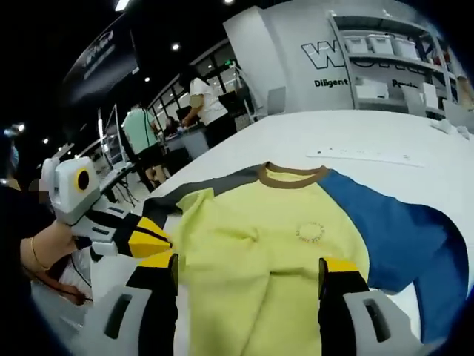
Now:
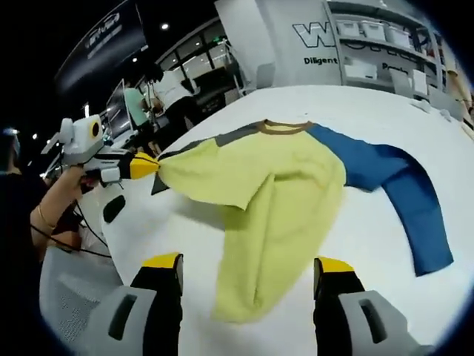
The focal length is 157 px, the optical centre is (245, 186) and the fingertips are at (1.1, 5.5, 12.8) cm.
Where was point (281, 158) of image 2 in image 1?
[283, 232]
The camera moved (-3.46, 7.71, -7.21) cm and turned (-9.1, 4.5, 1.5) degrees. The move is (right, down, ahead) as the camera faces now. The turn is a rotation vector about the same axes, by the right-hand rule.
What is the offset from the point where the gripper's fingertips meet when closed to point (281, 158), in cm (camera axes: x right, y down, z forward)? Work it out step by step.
Same point in image 1: (283, 232)
Lens distortion: small
Corrected for the turn = (283, 232) rotated by (9.1, -4.5, -1.5) degrees = (270, 205)
Disparity in y = 205 − 158 = 47 px
Pixels from centre = 205 − 186 = 19 px
Depth = (focal length × move down − pixels from centre × move ahead) / disparity = (157 × 7.71 − 19 × (-7.21)) / 47 = (1210.47 − (-136.99)) / 47 = 1347.46 / 47 = 28.7 cm
Right of the camera ≈ 6.9 cm
Down from the camera ≈ -5.2 cm
Offset = (right, down, depth) − fingertips = (6.9, -5.2, 28.7) − (1.1, 5.5, 12.8) = (5.8, -10.7, 15.9) cm
Would the fingertips close on that exact spot? no
